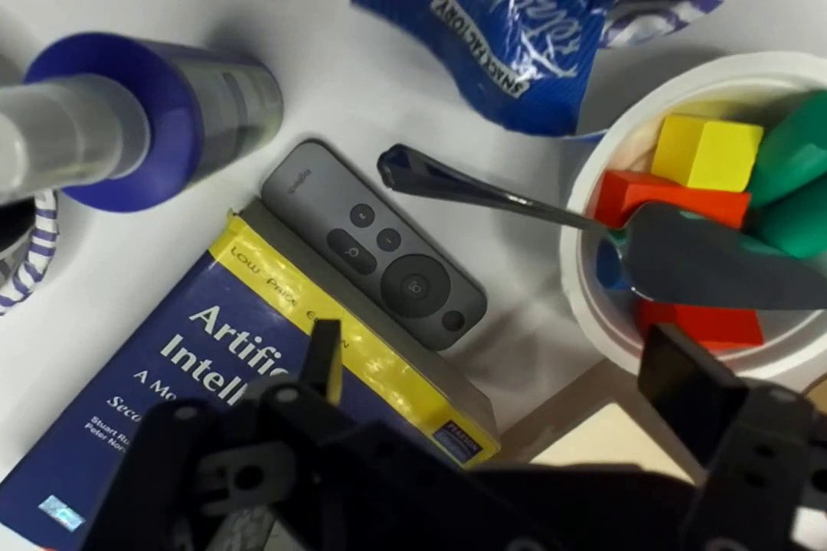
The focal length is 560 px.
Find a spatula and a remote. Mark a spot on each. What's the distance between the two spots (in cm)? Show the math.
Spatula: pixel (724, 261), depth ~ 25.9 cm
Remote: pixel (380, 252), depth ~ 30.6 cm
Offset across the image ~ 15.9 cm
Depth offset = 30.6 - 25.9 = 4.7 cm
Total distance = sqrt(offset across the image**2 + depth offset**2) = sqrt(15.9**2 + 4.7**2) = 16.6 cm
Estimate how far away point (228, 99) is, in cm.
19.6
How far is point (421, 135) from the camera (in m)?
0.291
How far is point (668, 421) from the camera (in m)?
0.144
